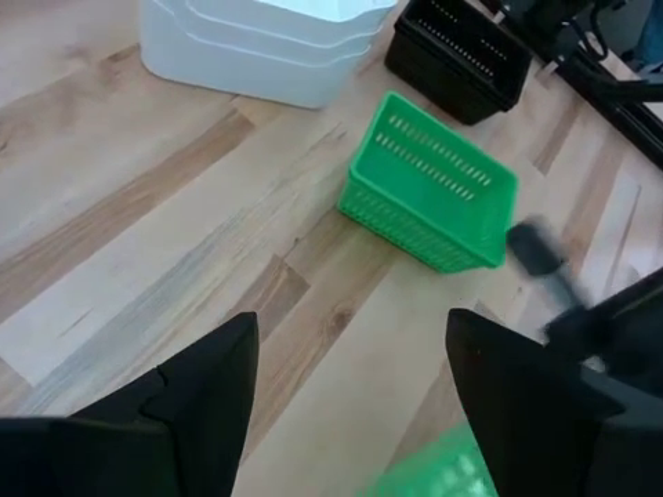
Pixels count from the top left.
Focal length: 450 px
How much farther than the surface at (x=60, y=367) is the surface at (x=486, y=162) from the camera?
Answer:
How much farther the surface at (x=486, y=162) is than the surface at (x=60, y=367) from the camera: 15.7 cm.
